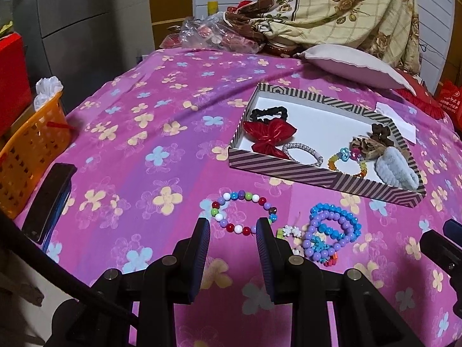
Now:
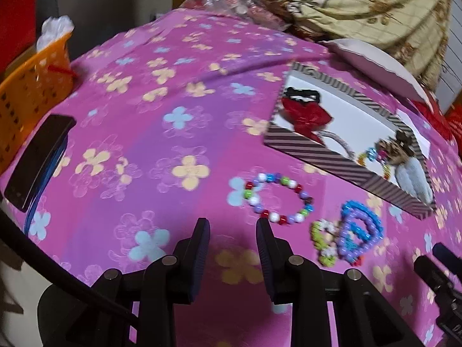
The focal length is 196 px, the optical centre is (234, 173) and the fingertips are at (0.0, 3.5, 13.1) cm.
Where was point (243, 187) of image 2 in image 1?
[211, 207]
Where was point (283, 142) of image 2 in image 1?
[246, 161]
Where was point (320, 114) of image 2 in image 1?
[283, 129]
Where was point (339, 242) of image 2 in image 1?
[305, 245]
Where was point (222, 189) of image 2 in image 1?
[194, 210]
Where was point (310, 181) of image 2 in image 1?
[275, 193]
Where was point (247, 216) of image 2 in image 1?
[216, 231]
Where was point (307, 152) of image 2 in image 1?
[270, 167]
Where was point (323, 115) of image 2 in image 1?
[287, 129]
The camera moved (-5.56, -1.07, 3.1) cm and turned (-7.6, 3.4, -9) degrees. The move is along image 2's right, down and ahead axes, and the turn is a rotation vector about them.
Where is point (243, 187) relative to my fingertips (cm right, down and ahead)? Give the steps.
Match in image 1: (211, 207)
Lens distortion: small
Without the rotation = (211, 207) rotated by (7.6, -3.4, 9) degrees = (197, 176)
Parallax in x = 197 - 243 = -46 px
Pixels from centre = 197 - 234 = -37 px
Depth = (focal length * move right - pixels from centre * move ahead) / parallax = (196 * (-5.56) - (-37) * 3.1) / (-46) = (-1089.76 - (-114.7)) / (-46) = -975.06 / (-46) = 21.2 cm
Right of the camera = (x - centre x) * depth / focal length = (243 - 234) * 21.2 / 196 = 1.0 cm
Down from the camera = (y - centre y) * depth / focal length = (187 - 173) * 21.2 / 196 = 1.5 cm
Offset = (right, down, depth) - fingertips = (1.0, 1.5, 21.2) - (0.0, 3.5, 13.1) = (1.0, -2.0, 8.1) cm
Between the fingers? no
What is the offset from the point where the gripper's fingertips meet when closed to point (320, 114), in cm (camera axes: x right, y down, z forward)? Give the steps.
Match in image 1: (283, 129)
Lens distortion: too large to triangulate
Depth by eye ≈ 26.6 cm
Right of the camera ≈ 13.0 cm
Down from the camera ≈ -8.8 cm
Offset = (right, down, depth) - fingertips = (13.0, -8.8, 26.6) - (0.0, 3.5, 13.1) = (13.0, -12.3, 13.5) cm
Between the fingers? no
